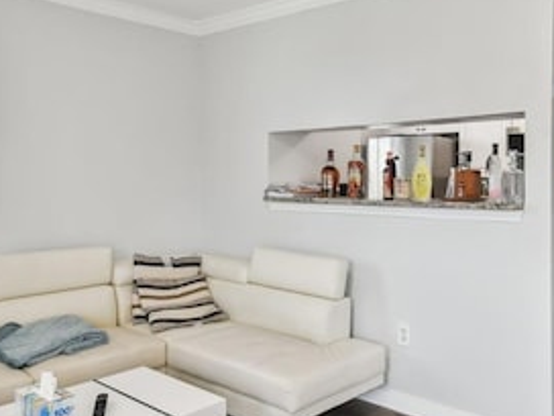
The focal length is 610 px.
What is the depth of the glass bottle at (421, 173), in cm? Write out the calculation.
Endpoints: (422, 144), (421, 202)
Actual size ≈ 32.0 cm
Apparent size = sqrt((422 - 421)^2 + (202 - 144)^2) = 58 px
Depth = focal length * actual size / apparent size = 610 * 32.0 / 58 = 336.6 cm
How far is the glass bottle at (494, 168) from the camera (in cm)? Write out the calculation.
Endpoints: (493, 142), (493, 200)
Actual size ≈ 30.5 cm
Apparent size = 200 - 142 = 58 px
Depth = focal length * actual size / apparent size = 610 * 30.5 / 58 = 320.8 cm
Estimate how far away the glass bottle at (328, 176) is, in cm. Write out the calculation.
Endpoints: (332, 149), (327, 197)
Actual size ≈ 32.1 cm
Apparent size = sqrt((332 - 327)^2 + (197 - 149)^2) = 48 px
Depth = focal length * actual size / apparent size = 610 * 32.1 / 48 = 407.9 cm
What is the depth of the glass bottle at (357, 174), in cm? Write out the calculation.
Endpoints: (355, 143), (358, 199)
Actual size ≈ 34.9 cm
Apparent size = sqrt((358 - 355)^2 + (199 - 143)^2) = 56 px
Depth = focal length * actual size / apparent size = 610 * 34.9 / 56 = 380.2 cm
